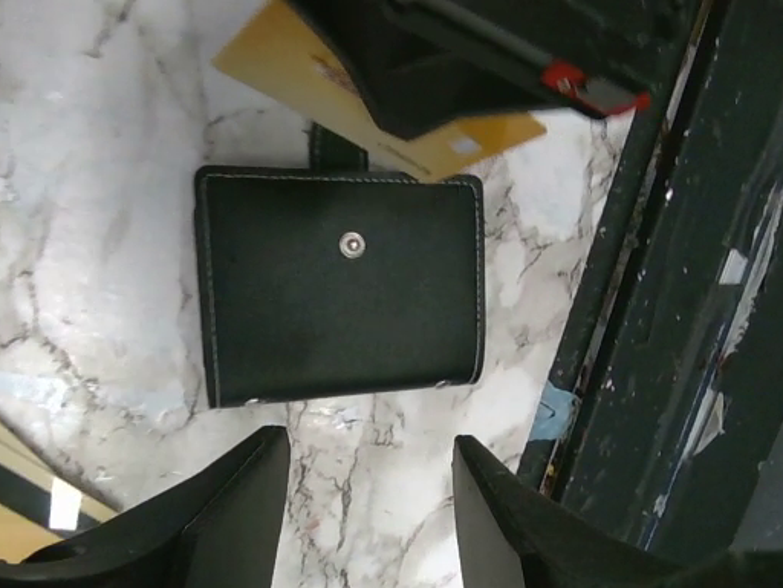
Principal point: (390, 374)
### Give the coordinates of the gold card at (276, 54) relative to where the fingertips meet when the gripper is closed, in millimeters, camera axes x right, y down, z forward.
(-24, -103, 7)

